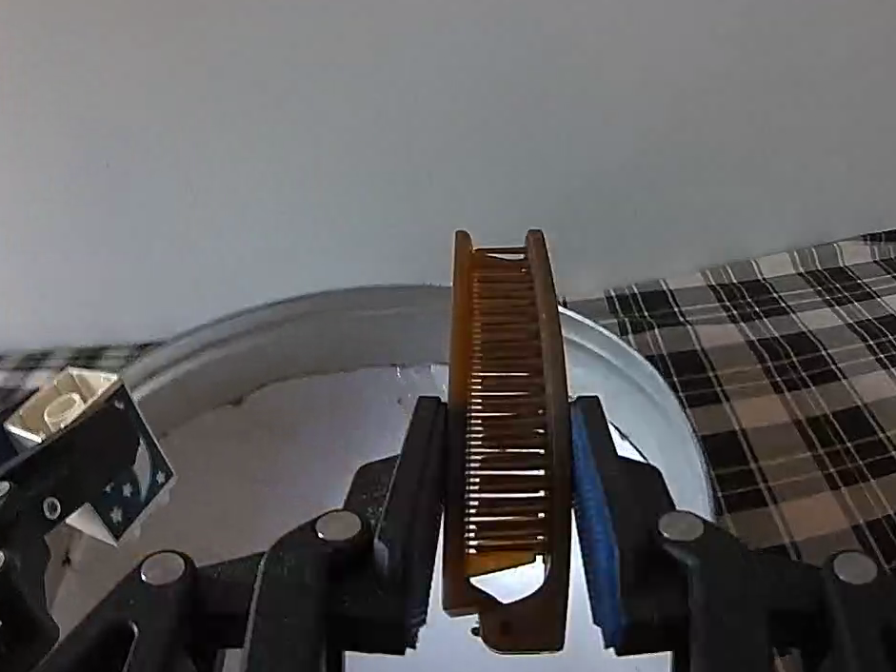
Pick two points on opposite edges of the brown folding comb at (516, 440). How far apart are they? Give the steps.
Actual span ≈ 2.3 cm
Opposite edges: (451, 439), (570, 442)
Apparent span = √((570 − 451)² + (442 − 439)²) = 119 px
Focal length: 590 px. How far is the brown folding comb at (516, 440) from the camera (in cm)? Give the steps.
Distance from the camera = focal length × actual span ÷ apparent span = 590 × 2.3 ÷ 119 = 11.4 cm
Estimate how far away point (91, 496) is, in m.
0.11
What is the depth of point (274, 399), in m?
0.28
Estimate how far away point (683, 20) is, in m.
0.32
